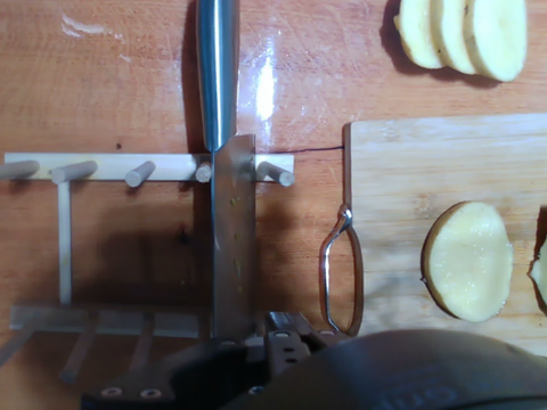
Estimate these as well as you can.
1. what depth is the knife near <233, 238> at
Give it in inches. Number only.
12.9
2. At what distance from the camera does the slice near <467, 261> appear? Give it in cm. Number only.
37.3
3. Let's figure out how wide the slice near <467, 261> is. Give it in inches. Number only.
2.5
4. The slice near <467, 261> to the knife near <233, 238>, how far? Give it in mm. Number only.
179
